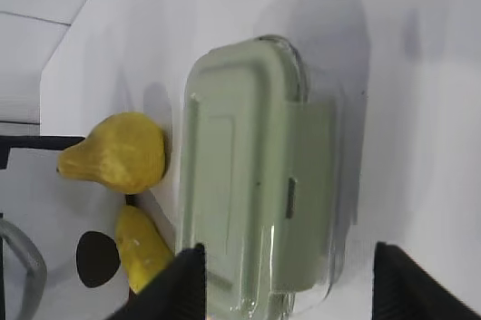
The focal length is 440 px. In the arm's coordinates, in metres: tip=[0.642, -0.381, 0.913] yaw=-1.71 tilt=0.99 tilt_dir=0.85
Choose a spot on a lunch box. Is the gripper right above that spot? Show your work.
Lunch box: pixel (257, 192)
Where the gripper would land: (477, 248)
Gap right in the picture ≈ -0.070 m
Gap up in the picture ≈ 0.025 m
Picture right, in the arm's axes = (cos(yaw), sin(yaw)) = (cos(-1.71), sin(-1.71)) = (-0.139, -0.990)
Picture up, in the arm's axes = (-sin(yaw), cos(yaw)) = (0.990, -0.139)
Move = gap right × picture right + gap up × picture up = -0.070 × (-0.139, -0.990) + 0.025 × (0.990, -0.139) = (0.034, 0.066) m
Goal = tip + move = (0.642, -0.381) + (0.034, 0.066) = (0.676, -0.315) m
Distance to move = √(0.034² + 0.066²) = 0.074 m
Lined up (within 0.02 m)? 0.074 ≥ 0.02, so no
